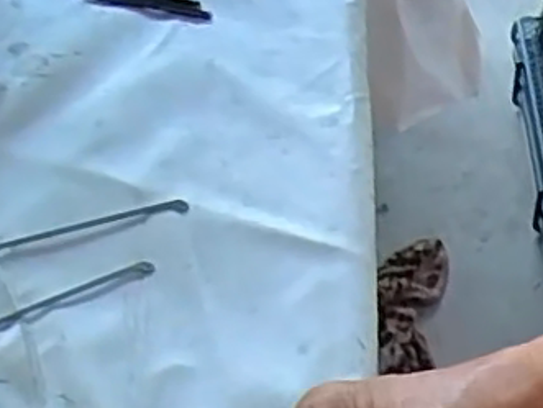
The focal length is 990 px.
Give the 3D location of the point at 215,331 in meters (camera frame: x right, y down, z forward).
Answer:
(-0.028, 0.065, 0.503)

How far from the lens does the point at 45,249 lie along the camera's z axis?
55.1 cm

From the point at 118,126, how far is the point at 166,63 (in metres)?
0.063

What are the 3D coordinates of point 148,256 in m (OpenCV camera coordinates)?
(-0.066, 0.028, 0.539)

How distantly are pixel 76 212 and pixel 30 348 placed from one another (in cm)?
8.6

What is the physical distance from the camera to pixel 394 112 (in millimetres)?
829

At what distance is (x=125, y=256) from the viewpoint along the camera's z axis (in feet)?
1.779

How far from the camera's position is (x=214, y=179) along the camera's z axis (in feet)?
1.860

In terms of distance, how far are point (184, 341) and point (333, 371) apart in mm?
79

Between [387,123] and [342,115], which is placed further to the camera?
[387,123]

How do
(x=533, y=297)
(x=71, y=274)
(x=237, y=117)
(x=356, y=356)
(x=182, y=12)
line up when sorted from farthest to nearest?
1. (x=533, y=297)
2. (x=182, y=12)
3. (x=237, y=117)
4. (x=71, y=274)
5. (x=356, y=356)

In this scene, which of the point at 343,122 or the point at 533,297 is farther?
the point at 533,297

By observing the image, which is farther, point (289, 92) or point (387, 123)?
point (387, 123)

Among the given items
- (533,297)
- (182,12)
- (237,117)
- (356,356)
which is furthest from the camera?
(533,297)

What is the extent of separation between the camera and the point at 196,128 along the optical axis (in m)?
0.595

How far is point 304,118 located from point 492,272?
638mm

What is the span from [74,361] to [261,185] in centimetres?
14.1

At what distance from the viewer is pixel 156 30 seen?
25.99 inches

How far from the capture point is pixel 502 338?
1.091 m

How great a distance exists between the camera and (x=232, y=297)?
51.5 centimetres

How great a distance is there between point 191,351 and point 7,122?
211mm

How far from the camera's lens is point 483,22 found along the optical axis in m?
1.451

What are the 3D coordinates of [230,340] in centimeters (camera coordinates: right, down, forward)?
(-2.0, 6.8, 49.8)
